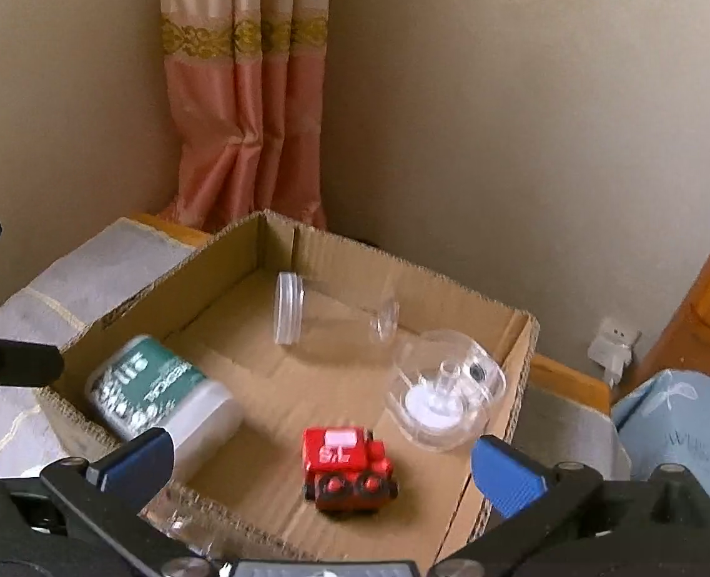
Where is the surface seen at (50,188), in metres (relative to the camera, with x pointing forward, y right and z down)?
(0.568, -0.442, -0.157)

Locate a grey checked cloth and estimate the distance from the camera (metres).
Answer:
(91, 280), 0.403 metres

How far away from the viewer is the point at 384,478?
0.251 metres

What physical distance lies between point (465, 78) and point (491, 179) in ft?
0.641

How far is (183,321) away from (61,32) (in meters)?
0.472

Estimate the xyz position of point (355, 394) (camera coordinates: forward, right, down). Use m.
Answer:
(0.336, 0.001, 0.078)

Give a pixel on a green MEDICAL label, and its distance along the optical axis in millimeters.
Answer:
(163,389), 255 millimeters

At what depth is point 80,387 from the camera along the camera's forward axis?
25.4 centimetres

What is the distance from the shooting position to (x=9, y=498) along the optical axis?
6.2cm

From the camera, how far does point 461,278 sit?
0.977 meters

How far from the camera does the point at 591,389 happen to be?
0.395m

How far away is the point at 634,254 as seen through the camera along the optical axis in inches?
29.75

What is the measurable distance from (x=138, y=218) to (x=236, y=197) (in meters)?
0.214

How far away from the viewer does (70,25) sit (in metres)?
0.472

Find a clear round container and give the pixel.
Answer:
(444, 393)

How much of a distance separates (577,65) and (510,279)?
449mm

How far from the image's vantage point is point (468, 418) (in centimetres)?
32.1

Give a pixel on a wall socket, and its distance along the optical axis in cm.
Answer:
(616, 346), 83.6 cm

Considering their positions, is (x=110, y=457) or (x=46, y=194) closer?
(x=110, y=457)

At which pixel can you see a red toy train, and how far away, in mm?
(348, 471), 251 mm

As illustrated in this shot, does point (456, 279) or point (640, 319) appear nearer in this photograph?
point (640, 319)

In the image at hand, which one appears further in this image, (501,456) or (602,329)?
(602,329)

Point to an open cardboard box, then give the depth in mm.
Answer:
[436,494], 278 mm
